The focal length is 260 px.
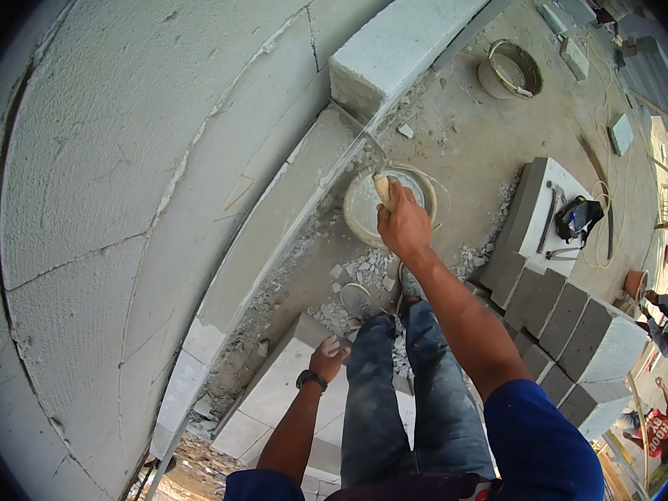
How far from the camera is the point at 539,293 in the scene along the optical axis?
570mm

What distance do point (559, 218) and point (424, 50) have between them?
878mm

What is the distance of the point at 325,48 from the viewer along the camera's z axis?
314mm

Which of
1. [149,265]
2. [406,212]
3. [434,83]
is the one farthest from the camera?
[434,83]

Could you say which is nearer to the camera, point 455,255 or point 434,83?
point 434,83

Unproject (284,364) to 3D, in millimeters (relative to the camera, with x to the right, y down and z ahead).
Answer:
(-194, 440, 914)

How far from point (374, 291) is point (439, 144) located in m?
0.646

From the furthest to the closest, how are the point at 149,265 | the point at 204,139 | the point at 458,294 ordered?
1. the point at 458,294
2. the point at 149,265
3. the point at 204,139

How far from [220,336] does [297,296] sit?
48.2 centimetres

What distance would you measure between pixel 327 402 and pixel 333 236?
29.38 inches

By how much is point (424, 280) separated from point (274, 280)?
76.0 cm

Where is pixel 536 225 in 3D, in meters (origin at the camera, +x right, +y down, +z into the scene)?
(0.759, -0.099, 0.742)

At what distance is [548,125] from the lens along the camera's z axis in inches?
32.26

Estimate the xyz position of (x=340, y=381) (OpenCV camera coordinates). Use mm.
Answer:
(22, 567, 1008)

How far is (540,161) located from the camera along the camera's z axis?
0.715 m

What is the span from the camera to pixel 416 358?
2.314 feet

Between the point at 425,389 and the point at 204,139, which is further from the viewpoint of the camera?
the point at 425,389

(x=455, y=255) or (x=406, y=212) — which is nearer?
(x=406, y=212)

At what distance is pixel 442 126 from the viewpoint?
2.808 ft

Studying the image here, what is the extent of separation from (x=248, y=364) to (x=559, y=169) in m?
1.688

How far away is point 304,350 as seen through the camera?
896 millimetres

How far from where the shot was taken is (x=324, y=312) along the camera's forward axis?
1054 millimetres

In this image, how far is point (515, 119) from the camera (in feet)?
2.677
